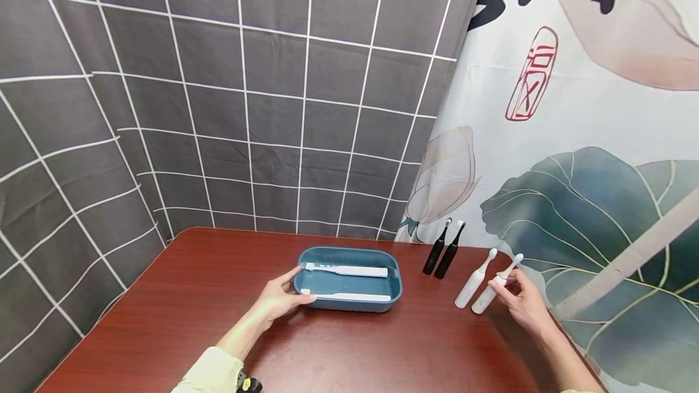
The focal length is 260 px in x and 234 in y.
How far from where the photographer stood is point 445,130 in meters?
0.598

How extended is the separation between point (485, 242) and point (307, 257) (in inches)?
21.41

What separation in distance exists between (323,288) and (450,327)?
0.990ft

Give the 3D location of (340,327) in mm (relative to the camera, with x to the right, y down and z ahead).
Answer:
(-10, 311, 546)

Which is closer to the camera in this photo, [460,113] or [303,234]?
[460,113]

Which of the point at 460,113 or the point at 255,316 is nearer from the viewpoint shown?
the point at 255,316

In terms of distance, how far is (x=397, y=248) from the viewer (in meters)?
0.802

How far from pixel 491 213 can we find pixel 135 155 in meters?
0.928

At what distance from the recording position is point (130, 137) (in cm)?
57.4

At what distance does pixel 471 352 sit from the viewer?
1.718 feet

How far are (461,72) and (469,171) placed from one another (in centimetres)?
26.6

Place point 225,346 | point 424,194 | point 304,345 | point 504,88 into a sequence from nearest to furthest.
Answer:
point 225,346 < point 304,345 < point 504,88 < point 424,194

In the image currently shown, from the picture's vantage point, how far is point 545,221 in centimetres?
68.2

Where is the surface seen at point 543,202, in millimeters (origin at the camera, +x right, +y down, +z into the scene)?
(537, 19, 698)

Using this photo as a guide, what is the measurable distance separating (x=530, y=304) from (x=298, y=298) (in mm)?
437

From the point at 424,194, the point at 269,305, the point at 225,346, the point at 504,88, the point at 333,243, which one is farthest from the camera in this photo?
the point at 333,243

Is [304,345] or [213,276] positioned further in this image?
[213,276]

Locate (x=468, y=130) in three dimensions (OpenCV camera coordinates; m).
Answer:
(0.289, -0.173, 0.603)

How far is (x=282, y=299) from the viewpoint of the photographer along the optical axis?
47.5cm

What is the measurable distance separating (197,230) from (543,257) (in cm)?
95.4

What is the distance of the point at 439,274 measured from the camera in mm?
681

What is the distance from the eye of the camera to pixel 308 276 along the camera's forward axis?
66.3 centimetres

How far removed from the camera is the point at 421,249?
80.0 centimetres
